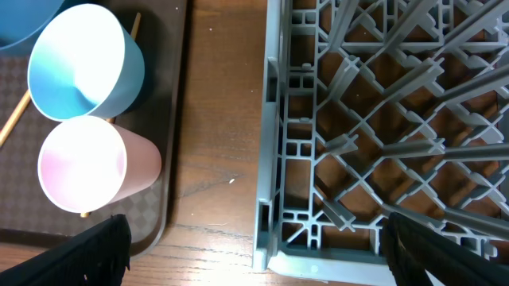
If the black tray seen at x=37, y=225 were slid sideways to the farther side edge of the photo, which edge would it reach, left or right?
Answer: Right.
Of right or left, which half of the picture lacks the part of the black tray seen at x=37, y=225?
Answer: Right.
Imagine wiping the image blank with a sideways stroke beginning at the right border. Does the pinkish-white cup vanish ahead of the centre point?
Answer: No.
